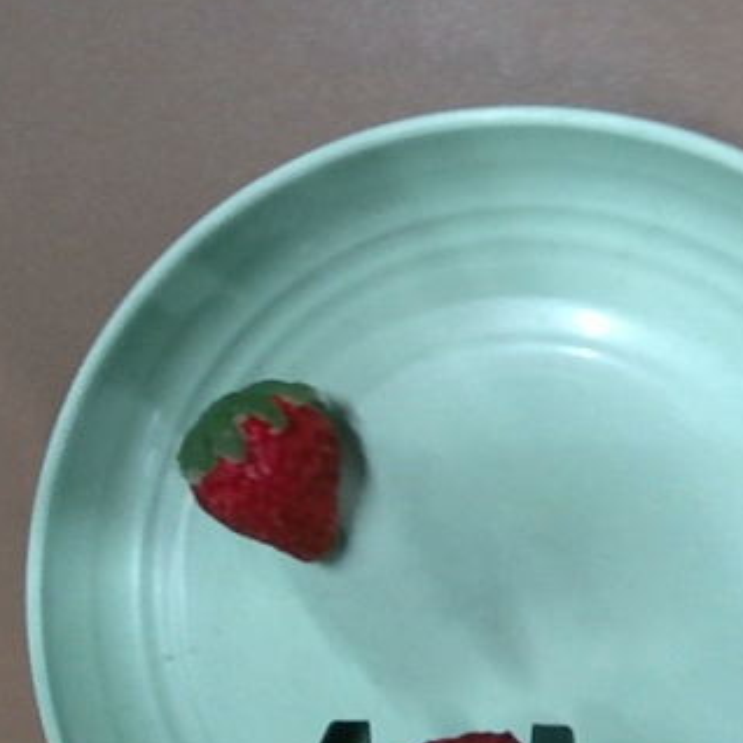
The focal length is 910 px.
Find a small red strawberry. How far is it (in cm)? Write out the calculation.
Pixel: (260, 456)
Edge pixels: (180, 467), (339, 472)
Span in pixels = sqrt((339 - 180)^2 + (472 - 467)^2) = 159 px
True span: about 3.0 cm
Depth = focal length * true span / span in pixels = 910 * 3.0 / 159 = 17.2 cm
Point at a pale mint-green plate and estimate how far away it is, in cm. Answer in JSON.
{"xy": [718, 505], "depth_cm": 18.0}
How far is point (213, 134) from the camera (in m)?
0.193
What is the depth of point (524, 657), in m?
0.192
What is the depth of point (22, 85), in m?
0.200
